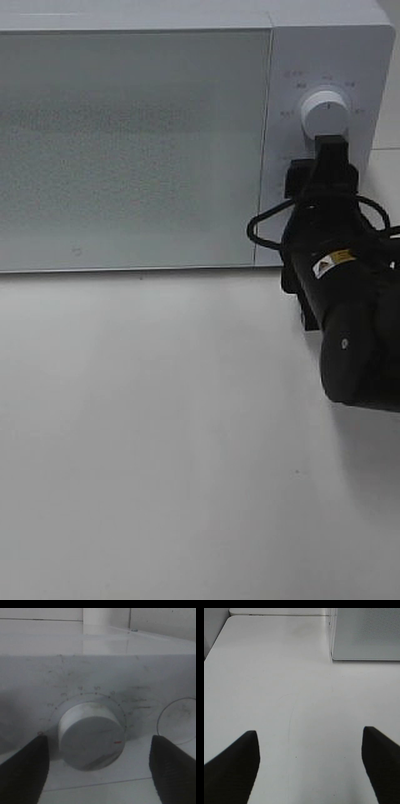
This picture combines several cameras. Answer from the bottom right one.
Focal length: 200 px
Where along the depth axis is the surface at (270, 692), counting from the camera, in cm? About 48.0 cm.
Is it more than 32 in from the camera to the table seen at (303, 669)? No.
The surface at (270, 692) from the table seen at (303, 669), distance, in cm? About 10.9 cm.
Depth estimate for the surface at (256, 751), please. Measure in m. About 0.117 m.
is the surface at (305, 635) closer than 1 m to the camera Yes.
